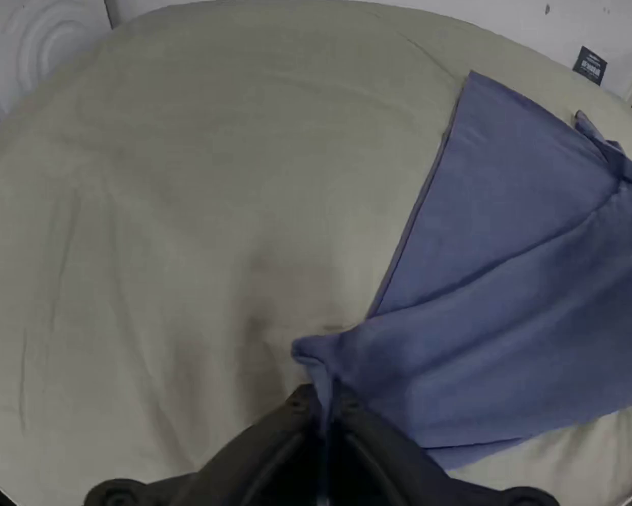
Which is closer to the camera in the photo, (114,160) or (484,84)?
(114,160)

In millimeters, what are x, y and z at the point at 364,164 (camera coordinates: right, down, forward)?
(33, -62, 194)

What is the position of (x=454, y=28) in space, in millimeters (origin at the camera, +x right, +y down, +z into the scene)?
(356, -601, 554)

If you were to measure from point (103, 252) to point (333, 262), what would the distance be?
146 mm

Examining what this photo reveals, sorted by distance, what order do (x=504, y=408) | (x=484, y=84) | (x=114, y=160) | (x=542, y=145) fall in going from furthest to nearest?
(x=484, y=84)
(x=542, y=145)
(x=114, y=160)
(x=504, y=408)

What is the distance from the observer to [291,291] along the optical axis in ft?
0.48

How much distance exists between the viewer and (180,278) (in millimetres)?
148

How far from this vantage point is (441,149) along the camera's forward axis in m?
0.21

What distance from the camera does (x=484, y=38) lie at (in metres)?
0.54

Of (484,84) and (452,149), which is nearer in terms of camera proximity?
(452,149)

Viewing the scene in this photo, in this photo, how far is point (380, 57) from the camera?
31.2 cm

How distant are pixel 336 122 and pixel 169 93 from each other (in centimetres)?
18.9

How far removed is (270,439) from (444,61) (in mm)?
467

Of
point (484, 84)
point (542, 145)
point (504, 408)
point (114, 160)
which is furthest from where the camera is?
point (484, 84)

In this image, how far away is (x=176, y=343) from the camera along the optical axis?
0.13 metres

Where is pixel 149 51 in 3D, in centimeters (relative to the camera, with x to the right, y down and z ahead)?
(-28.2, -34.2, 35.9)

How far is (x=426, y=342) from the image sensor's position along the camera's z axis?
0.474ft

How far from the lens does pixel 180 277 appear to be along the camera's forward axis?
0.15m

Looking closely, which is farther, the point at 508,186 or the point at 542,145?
the point at 542,145

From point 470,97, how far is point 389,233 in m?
0.23

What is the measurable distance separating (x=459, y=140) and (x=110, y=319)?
29.0cm

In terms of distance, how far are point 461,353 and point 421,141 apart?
0.16 m

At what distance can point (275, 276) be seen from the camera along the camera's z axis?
15.0cm
